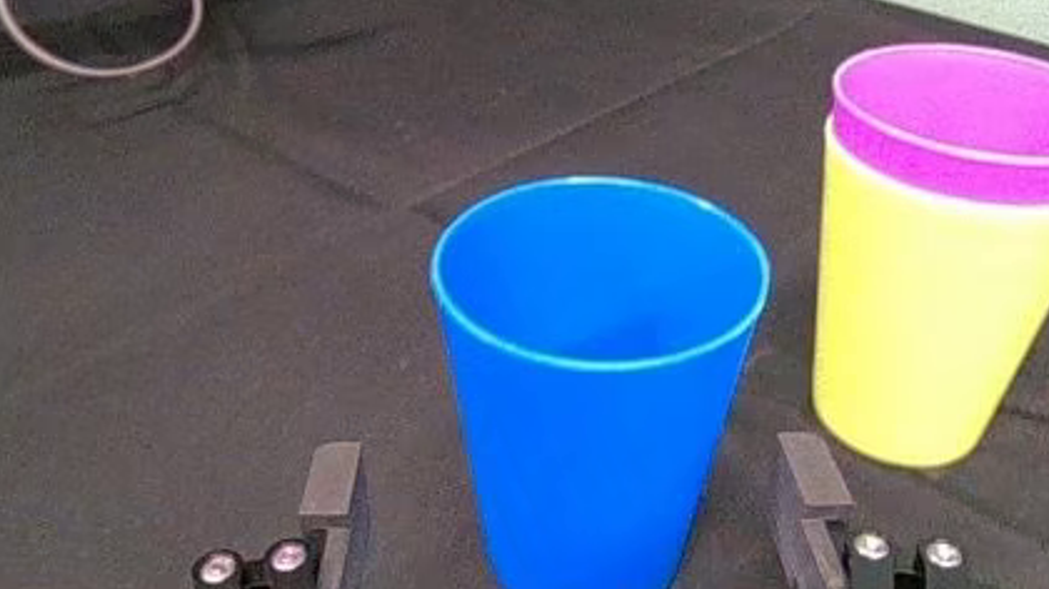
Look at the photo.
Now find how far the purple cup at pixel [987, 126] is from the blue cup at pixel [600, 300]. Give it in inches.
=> Roughly 4.3 inches.
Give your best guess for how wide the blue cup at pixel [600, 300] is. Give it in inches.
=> Roughly 2.1 inches.
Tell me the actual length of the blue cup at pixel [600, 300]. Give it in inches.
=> Roughly 3.7 inches.
